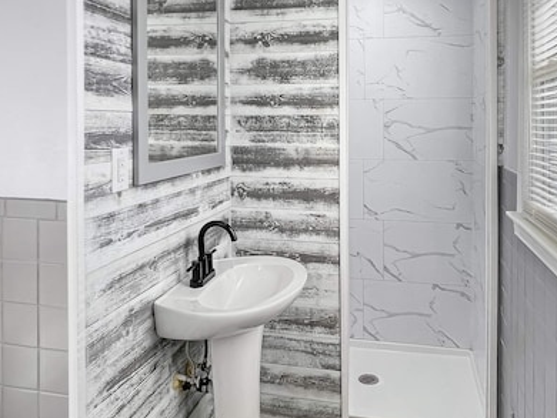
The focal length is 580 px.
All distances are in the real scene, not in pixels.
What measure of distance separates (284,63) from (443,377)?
2031 mm

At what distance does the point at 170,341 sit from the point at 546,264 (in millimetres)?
1333

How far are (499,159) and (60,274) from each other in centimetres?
182

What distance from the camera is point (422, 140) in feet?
11.9

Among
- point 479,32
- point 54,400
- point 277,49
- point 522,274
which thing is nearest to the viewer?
point 54,400

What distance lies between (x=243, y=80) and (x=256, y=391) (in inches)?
55.5

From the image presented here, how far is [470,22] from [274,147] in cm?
165

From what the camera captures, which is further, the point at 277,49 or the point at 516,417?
the point at 277,49

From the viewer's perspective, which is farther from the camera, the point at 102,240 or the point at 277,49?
the point at 277,49

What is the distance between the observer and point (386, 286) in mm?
3800

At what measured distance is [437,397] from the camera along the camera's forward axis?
10.2 ft

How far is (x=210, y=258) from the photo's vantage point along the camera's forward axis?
7.64ft

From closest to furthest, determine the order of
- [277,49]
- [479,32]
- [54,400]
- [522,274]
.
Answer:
[54,400] → [522,274] → [277,49] → [479,32]

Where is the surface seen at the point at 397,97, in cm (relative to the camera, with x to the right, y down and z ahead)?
(76, -71, 366)

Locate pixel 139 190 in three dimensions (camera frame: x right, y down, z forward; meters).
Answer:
(-0.45, -0.06, 1.92)

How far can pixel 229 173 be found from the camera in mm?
2758

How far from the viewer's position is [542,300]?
5.45 ft

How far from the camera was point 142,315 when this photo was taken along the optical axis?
1.94m

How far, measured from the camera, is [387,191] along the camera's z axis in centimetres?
374

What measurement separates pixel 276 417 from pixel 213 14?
1.88m

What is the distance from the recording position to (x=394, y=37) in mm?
3629

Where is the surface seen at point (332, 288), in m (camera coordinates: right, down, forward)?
(0.25, 0.38, 2.70)

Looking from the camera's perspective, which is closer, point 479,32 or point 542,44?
point 542,44
